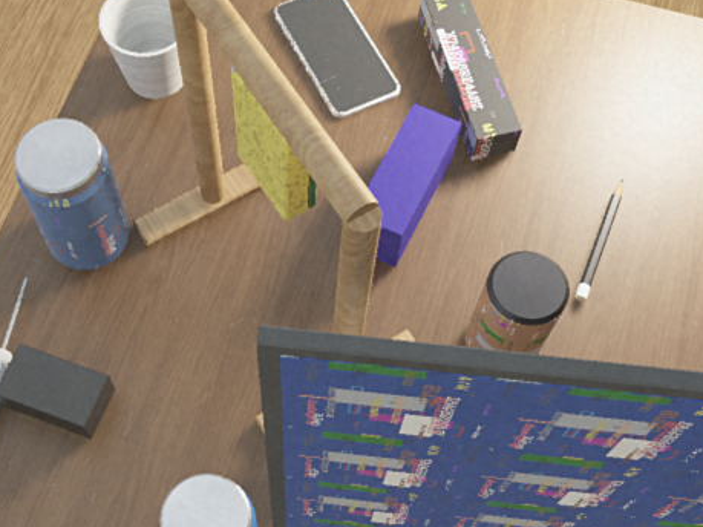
distance camera to the can at (518, 304): 81.4 centimeters
point (334, 150) depth value: 62.7 centimeters
the phone at (336, 51)–point (553, 13) distance: 23.7 centimeters
